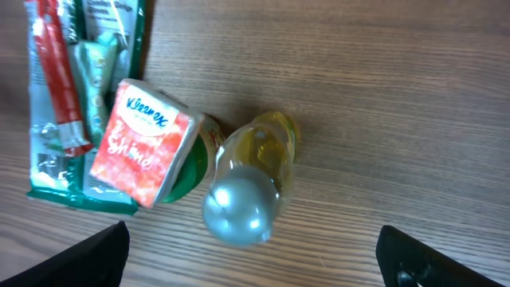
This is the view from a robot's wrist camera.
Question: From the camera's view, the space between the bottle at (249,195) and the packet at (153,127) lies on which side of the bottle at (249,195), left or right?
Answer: left

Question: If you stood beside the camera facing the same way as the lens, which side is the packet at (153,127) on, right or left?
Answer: left

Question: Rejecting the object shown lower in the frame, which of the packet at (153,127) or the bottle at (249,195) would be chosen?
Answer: the packet

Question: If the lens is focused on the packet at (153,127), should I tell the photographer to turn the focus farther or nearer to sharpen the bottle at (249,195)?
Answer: nearer

